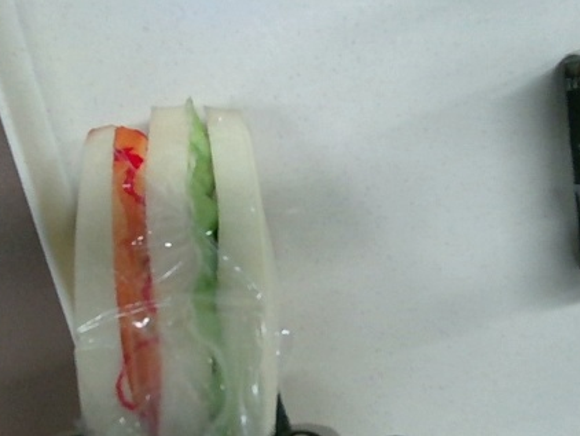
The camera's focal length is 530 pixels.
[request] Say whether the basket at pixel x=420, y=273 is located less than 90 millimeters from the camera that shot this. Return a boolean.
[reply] Basket not found.
